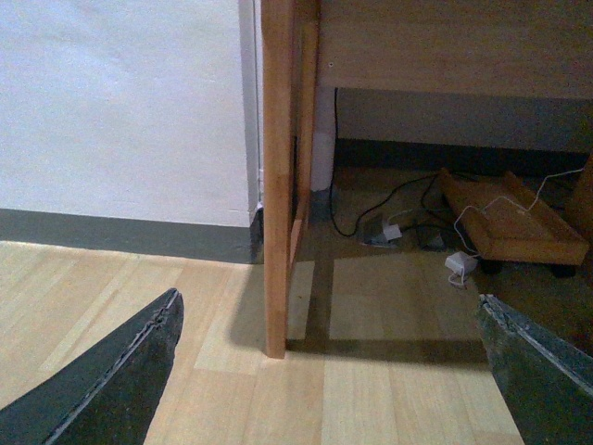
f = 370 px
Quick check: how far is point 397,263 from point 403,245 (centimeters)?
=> About 9.1 centimeters
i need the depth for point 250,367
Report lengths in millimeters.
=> About 676 millimeters
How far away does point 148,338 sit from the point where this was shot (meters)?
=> About 0.081 meters
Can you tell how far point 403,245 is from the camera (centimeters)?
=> About 102.9 centimeters
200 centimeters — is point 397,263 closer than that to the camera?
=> Yes
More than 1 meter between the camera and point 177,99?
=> No
